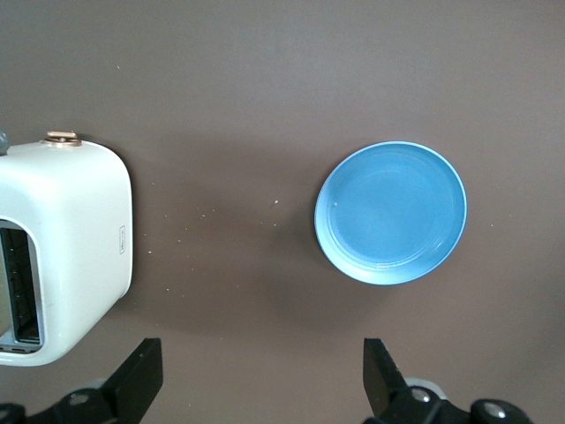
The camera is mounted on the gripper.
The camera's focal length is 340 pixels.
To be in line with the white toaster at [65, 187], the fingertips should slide 202mm to the left.
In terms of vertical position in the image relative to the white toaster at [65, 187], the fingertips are further down.
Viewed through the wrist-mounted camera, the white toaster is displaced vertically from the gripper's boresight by 74mm up.
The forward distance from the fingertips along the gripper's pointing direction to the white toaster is 170mm.
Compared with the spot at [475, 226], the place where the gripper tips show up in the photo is lower.
